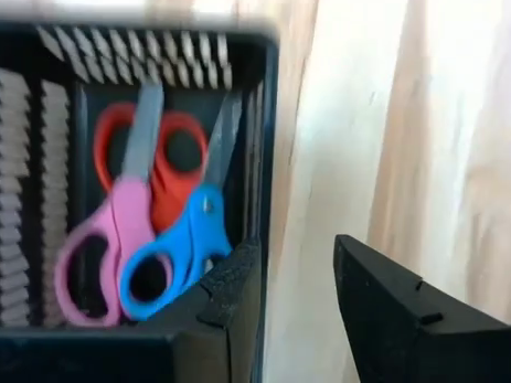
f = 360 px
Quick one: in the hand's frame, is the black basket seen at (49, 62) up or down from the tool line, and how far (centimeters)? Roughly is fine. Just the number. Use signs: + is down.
-5
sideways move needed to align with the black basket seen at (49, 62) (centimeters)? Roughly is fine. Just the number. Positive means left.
10
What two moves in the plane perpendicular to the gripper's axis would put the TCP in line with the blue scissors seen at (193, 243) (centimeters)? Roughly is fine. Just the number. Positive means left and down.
(4, 2)
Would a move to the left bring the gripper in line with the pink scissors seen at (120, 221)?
yes
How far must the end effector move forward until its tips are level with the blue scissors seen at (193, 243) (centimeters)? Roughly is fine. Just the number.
5
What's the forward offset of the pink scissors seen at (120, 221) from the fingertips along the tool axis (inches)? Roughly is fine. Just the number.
2
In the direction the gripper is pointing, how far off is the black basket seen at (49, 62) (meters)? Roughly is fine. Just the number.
0.06
